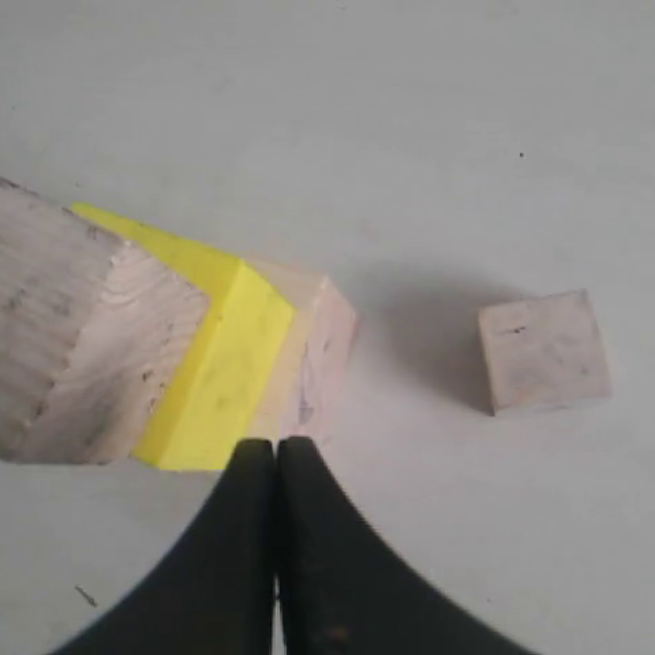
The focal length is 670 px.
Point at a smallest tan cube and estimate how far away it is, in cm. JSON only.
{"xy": [543, 341], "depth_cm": 24.8}
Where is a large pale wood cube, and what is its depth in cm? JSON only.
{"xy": [25, 321], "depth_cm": 13.5}
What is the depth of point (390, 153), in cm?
32.6
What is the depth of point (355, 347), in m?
0.309
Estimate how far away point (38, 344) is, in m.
0.133
